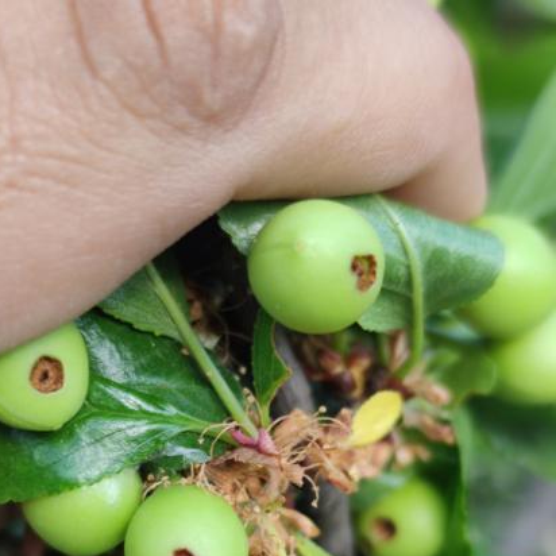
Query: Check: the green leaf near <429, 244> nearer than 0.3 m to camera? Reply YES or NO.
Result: YES
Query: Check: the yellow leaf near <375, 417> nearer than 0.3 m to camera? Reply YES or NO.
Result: YES
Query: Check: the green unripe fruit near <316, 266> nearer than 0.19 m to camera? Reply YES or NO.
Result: YES
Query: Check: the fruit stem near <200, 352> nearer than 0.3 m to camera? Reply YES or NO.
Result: YES
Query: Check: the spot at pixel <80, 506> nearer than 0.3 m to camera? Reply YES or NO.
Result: YES
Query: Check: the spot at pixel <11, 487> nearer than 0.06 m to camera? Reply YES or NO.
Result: NO
